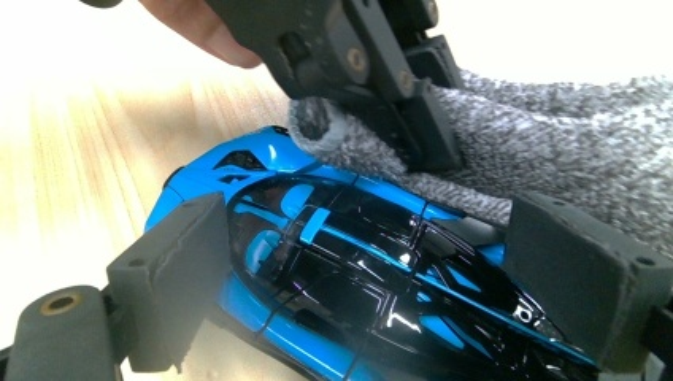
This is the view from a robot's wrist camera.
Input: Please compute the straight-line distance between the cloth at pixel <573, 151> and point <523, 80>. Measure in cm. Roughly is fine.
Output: about 9 centimeters
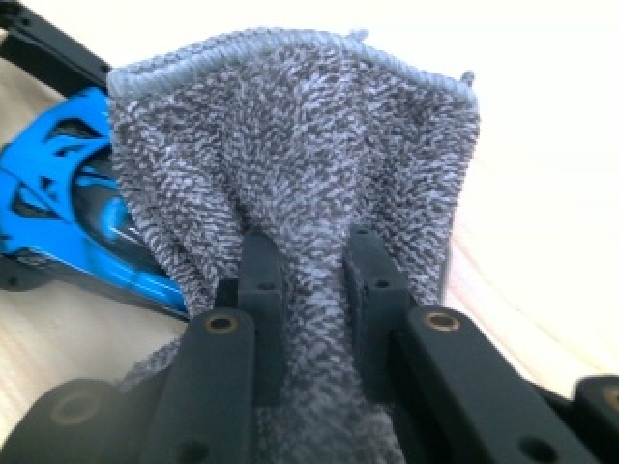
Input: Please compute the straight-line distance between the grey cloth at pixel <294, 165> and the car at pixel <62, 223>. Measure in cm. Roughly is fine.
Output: about 8 centimeters
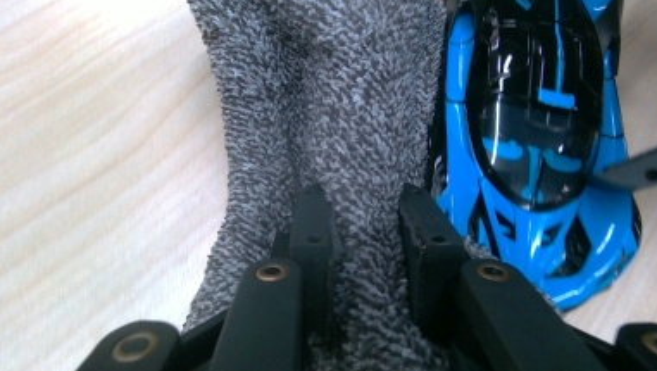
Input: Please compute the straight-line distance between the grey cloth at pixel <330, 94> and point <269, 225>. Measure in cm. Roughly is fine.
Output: about 3 centimeters
